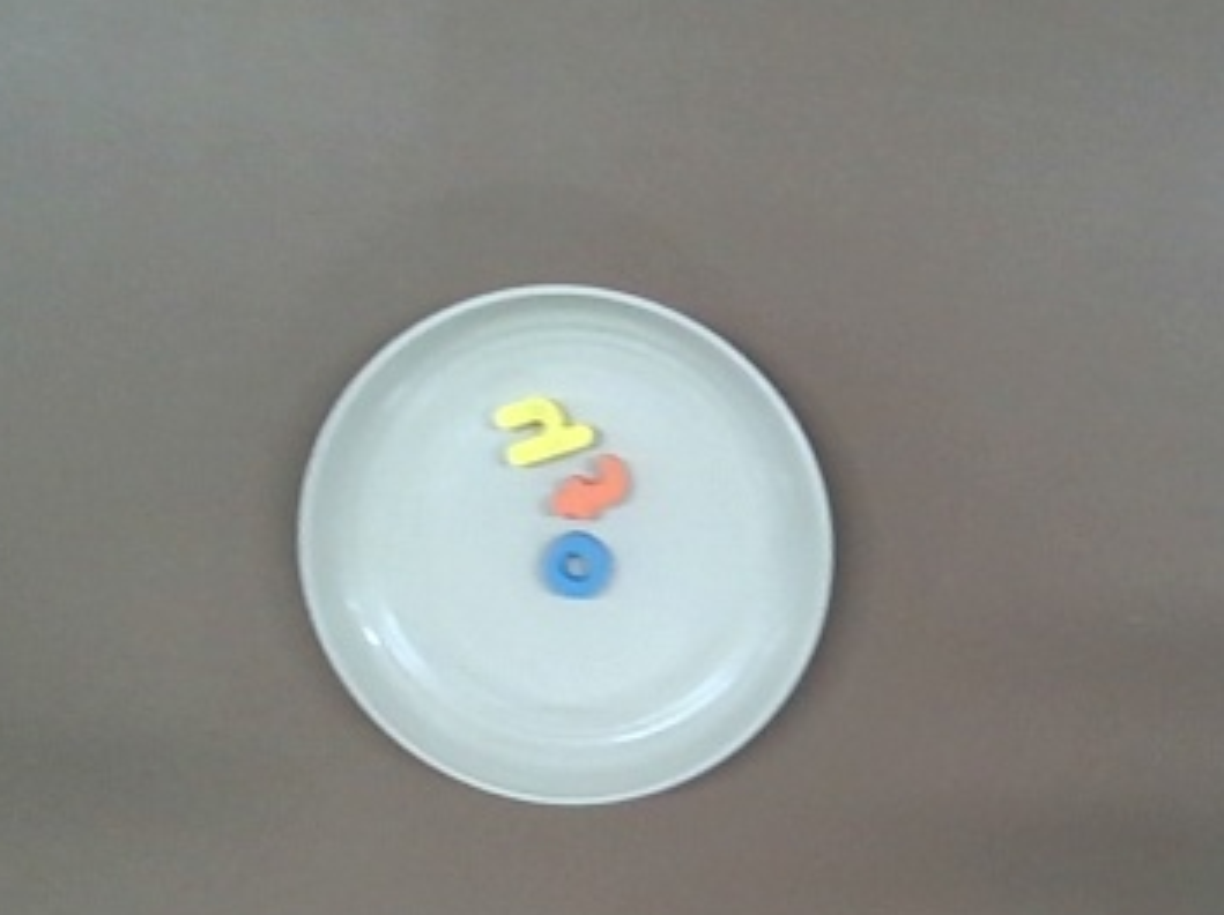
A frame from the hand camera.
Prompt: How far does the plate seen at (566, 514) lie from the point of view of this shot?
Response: 20.3 inches, roughly.

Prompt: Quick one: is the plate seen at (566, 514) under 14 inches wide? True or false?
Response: True.

